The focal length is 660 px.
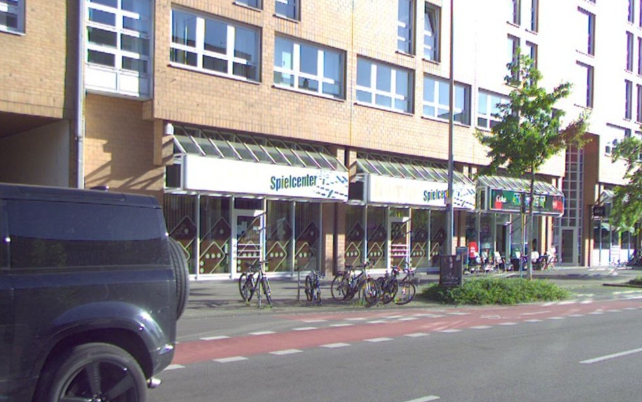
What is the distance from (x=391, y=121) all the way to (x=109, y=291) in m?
21.8

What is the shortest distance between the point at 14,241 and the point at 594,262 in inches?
1517

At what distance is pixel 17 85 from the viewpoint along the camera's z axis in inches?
638

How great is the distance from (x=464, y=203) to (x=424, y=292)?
387 inches

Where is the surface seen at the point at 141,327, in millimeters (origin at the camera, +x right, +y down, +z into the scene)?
(-1408, 950, 5086)

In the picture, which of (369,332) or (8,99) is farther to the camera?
(8,99)

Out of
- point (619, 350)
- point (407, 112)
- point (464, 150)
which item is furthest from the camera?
point (464, 150)

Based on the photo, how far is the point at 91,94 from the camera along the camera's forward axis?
18.2m

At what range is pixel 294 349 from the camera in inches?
371

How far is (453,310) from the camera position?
15689 millimetres

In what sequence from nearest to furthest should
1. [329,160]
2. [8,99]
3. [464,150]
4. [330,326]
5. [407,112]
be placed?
[330,326] < [8,99] < [329,160] < [407,112] < [464,150]

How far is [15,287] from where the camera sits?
165 inches

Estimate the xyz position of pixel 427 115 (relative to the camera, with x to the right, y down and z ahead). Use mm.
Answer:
(4293, -3301, 27297)

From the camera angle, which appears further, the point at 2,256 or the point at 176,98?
the point at 176,98

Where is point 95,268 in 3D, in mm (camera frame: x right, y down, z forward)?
(-1624, 468, 4667)

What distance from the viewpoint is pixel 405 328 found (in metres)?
11.9

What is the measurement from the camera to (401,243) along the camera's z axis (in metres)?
27.5

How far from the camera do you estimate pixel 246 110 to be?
21012mm

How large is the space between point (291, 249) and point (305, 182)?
2.73m

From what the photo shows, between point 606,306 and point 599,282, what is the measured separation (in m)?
9.83

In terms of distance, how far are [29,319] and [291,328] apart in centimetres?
781

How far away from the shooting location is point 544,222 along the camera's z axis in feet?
114

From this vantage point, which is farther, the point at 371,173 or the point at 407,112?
the point at 407,112
